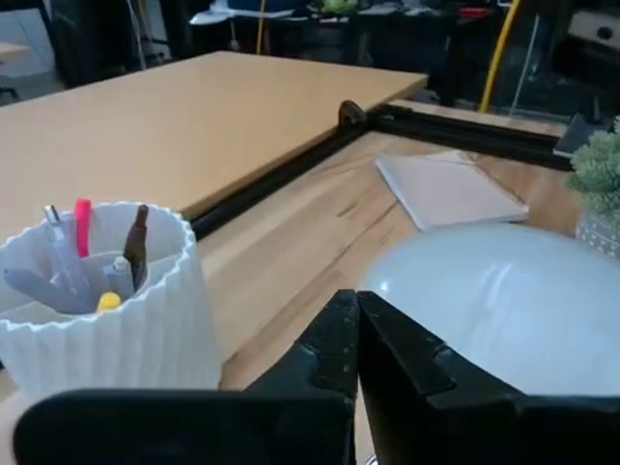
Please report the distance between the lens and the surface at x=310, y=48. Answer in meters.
2.425
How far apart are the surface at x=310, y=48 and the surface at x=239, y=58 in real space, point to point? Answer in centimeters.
125.3
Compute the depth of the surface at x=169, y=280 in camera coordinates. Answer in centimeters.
21.3
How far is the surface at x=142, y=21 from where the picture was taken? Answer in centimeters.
388.6
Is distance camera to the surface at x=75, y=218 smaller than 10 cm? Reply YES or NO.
NO
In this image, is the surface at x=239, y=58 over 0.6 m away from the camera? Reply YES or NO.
YES
